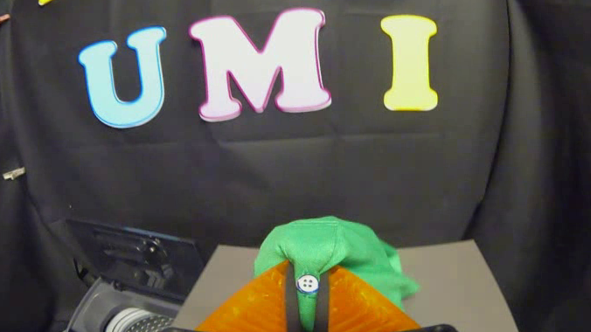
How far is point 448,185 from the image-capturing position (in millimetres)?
817

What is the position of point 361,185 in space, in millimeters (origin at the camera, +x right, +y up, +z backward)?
(194, -68, -828)

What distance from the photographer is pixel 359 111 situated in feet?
2.424

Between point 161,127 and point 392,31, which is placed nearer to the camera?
point 392,31

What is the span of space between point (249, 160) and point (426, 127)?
0.515 meters

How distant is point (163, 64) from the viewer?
27.22 inches

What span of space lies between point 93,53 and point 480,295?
1.121 meters

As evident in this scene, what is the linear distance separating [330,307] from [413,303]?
27.3cm

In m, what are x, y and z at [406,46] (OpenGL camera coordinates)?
(0.295, 0.361, -0.658)

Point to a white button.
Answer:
(308, 283)

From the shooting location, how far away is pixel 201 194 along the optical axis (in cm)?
85.5

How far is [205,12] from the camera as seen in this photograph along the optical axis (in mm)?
634

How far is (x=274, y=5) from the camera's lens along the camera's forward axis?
62.8 cm

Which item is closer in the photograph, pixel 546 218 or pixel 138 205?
pixel 546 218

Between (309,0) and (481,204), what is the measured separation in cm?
89.5

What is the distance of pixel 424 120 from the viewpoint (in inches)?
29.08

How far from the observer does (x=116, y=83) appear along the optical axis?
2.329 feet

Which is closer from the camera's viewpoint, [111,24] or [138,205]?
[111,24]
